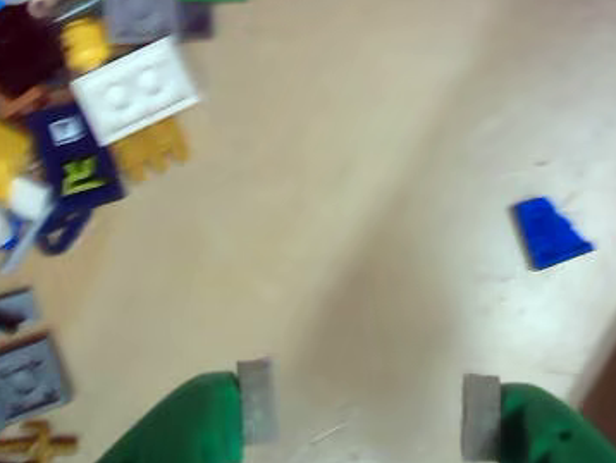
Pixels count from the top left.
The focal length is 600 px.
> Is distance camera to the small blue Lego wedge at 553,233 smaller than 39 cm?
yes
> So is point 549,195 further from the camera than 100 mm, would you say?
yes
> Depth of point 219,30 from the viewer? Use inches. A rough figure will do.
9
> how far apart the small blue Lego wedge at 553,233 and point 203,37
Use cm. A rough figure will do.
15
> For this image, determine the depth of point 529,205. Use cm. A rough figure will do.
21
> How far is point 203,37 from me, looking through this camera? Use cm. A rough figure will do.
23
